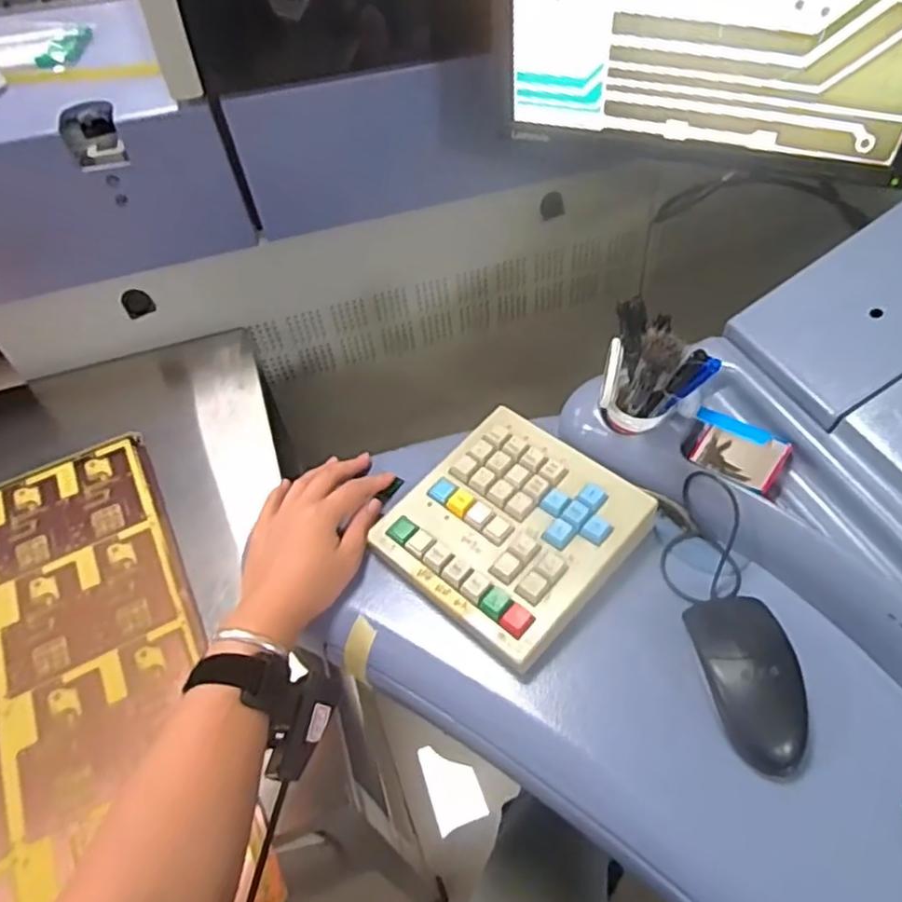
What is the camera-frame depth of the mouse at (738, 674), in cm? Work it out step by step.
Edges: (720, 597), (787, 776)
Real size across the line of sight ~ 12.2 cm
Size in the image = sqrt((787 - 720)**2 + (776 - 597)**2) = 191 px
Focal length ~ 680 px
Depth = focal length * real size / size in the image = 680 * 12.2 / 191 = 43.4 cm
